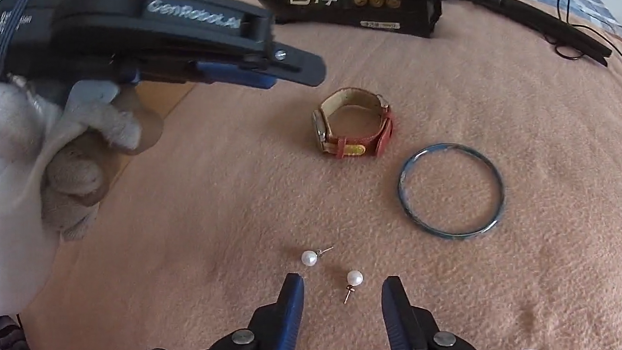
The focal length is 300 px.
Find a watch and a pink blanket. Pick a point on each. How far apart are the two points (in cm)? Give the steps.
Watch: pixel (342, 147), depth ≈ 19.2 cm
Pink blanket: pixel (569, 129), depth ≈ 18.8 cm
Gap across the image ≈ 19.5 cm
Depth gap = 19.2 - 18.8 = 0.4 cm
Total distance = √(gap across the image² + depth gap²) = √(19.5² + 0.4²) = 19.5 cm
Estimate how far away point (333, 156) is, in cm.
20.6
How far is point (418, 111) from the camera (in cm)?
21.7
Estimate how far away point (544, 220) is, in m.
0.155
